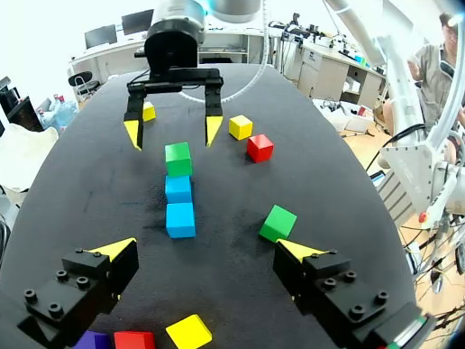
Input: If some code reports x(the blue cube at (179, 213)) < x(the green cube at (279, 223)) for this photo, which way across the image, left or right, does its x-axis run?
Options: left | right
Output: right
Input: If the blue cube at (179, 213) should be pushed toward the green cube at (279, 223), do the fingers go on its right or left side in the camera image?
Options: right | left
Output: left
